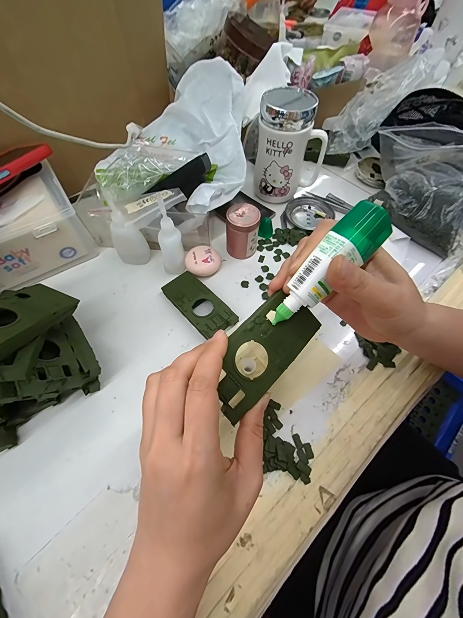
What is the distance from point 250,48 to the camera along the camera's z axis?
43.1cm

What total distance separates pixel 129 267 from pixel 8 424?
22.1cm

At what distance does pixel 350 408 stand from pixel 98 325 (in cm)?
31.6

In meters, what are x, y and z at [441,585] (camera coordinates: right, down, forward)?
(0.154, 0.202, 0.188)

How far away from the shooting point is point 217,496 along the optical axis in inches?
5.43

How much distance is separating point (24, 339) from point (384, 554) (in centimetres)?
37.0

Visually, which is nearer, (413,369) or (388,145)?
(413,369)

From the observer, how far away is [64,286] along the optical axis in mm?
351

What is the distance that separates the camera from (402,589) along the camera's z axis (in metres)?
0.200

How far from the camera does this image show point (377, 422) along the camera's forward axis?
10.78 inches

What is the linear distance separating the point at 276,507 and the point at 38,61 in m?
0.589

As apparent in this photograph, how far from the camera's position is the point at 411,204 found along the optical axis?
0.380m

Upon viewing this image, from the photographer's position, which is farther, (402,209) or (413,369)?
(402,209)

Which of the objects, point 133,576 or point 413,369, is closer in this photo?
point 133,576

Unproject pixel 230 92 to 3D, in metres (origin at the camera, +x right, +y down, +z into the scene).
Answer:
(-0.001, -0.305, 0.362)

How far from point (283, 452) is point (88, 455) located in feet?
0.638

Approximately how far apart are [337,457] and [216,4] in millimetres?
683

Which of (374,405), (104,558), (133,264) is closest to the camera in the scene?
(104,558)

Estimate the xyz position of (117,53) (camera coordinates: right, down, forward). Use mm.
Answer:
(-175, -390, 393)

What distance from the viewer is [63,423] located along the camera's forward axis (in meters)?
0.272

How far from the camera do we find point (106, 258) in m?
0.374

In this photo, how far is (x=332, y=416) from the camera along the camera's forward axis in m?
0.276

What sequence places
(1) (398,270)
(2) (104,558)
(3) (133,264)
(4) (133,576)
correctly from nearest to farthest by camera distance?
1. (4) (133,576)
2. (1) (398,270)
3. (2) (104,558)
4. (3) (133,264)
